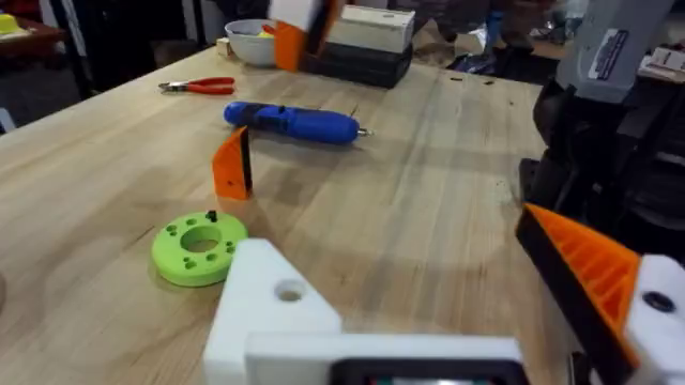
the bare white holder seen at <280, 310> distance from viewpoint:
4.9 inches
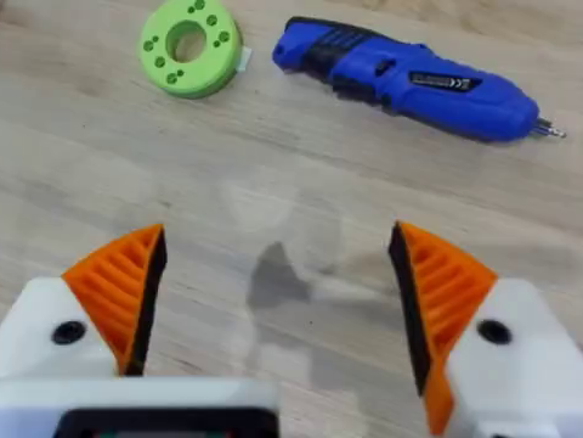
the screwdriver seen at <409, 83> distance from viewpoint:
13.1 inches
